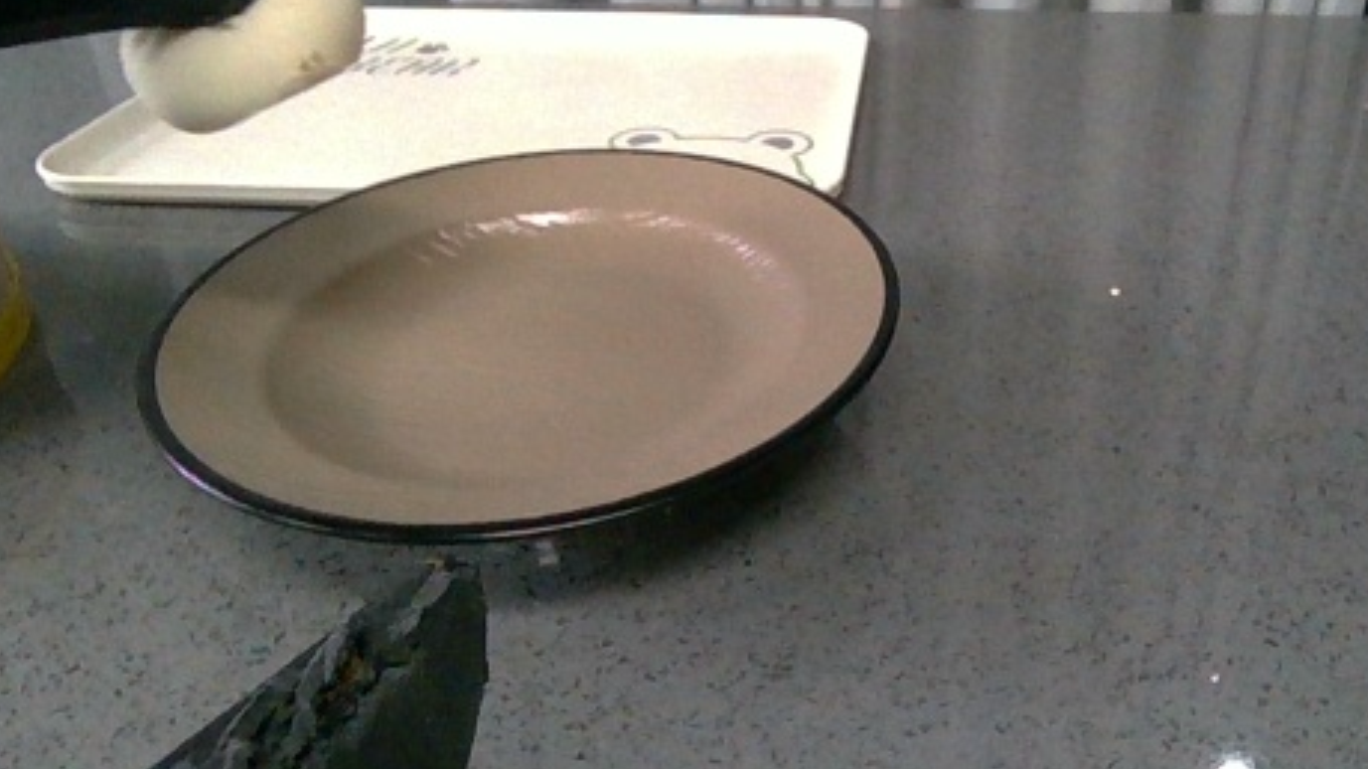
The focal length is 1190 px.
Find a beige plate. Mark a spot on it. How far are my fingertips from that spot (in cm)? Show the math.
Where the fingertips would meet: at (935, 591), depth ≈ 10.0 cm
Beige plate: at (514, 347), depth ≈ 39.6 cm
Forward = object depth - fingertip depth = 39.6 - 10.0 = 29.6 cm
Right of the fingertips ≈ -11.7 cm
Down from the fingertips ≈ -1.5 cm
Distance = sqrt(forward^2 + right^2 + down^2) = sqrt(29.6^2 + (-11.7)^2 + (-1.5)^2) = 31.9 cm
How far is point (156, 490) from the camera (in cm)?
36.5
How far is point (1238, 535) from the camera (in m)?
0.344
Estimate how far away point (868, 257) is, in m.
0.390
